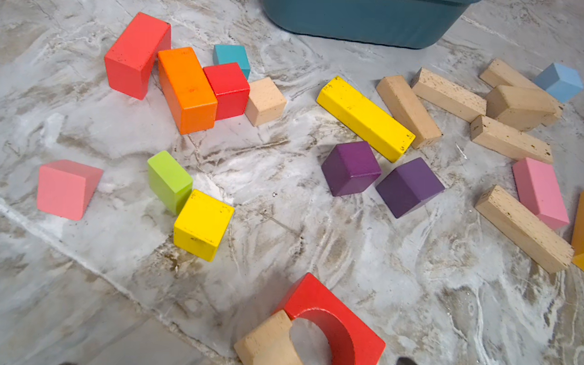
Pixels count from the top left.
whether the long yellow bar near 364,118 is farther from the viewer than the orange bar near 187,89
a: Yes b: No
a

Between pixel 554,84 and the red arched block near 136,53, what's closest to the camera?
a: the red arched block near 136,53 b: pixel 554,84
a

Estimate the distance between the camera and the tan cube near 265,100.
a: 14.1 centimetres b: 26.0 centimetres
b

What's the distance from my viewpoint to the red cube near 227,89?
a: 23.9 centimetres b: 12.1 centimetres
a

